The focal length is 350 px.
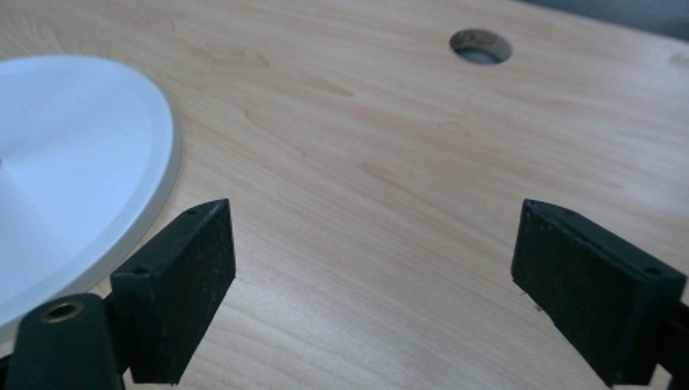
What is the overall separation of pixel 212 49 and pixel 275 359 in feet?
0.784

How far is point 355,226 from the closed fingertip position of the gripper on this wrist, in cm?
7.9

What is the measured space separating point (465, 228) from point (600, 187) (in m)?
0.089

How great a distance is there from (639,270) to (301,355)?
12.9 centimetres

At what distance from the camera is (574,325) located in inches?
3.05

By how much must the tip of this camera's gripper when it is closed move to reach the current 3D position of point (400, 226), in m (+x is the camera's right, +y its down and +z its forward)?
(0.022, 0.011, 0.078)

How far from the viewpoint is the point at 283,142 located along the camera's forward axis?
0.225m

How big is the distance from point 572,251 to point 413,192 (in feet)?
0.416

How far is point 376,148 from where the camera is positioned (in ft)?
0.727

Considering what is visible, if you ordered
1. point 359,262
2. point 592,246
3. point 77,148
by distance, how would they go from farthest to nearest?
1. point 77,148
2. point 359,262
3. point 592,246

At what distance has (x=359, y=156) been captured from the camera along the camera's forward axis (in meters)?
0.218

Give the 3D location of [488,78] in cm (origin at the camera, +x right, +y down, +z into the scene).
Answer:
(10.7, -8.6, 26.0)

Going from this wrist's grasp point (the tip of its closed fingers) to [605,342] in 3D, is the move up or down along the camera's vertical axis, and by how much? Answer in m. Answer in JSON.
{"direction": "down", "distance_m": 0.023}

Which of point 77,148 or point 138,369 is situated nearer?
point 138,369

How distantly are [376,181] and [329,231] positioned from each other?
0.140 ft

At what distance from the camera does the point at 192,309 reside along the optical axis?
0.249 ft

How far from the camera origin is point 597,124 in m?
0.234

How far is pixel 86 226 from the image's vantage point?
0.180m

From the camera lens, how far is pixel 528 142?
22.4 cm

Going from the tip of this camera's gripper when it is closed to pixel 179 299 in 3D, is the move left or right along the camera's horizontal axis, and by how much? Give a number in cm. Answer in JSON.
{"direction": "left", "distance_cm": 4.2}

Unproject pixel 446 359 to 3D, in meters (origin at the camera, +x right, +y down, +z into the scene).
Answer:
(0.044, 0.072, 0.153)

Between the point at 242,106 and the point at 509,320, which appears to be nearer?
the point at 509,320

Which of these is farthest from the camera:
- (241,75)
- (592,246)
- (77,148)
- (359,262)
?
(241,75)

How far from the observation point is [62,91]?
0.773 feet

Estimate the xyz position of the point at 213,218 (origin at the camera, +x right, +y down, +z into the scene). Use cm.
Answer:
(-3.2, 0.6, 8.6)

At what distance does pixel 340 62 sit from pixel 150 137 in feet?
0.474

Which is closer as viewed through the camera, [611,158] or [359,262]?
[359,262]
